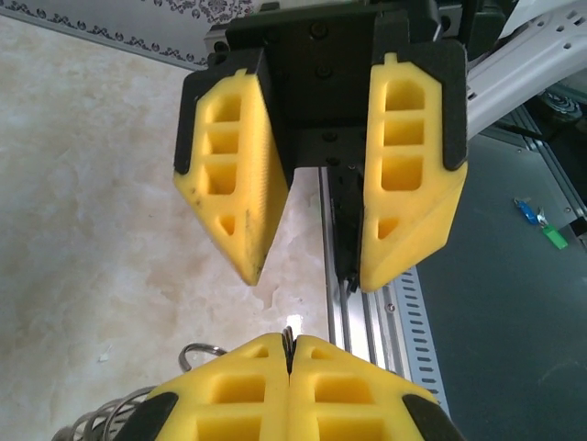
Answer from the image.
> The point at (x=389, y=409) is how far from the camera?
Maybe 60 mm.
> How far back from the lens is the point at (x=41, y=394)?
282 mm from the camera.
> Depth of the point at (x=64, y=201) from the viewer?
Its depth is about 378 mm.
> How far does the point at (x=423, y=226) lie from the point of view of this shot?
It's about 92 mm away.
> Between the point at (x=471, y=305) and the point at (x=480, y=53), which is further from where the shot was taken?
I'd go with the point at (x=471, y=305).
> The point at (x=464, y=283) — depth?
About 500 mm from the camera.
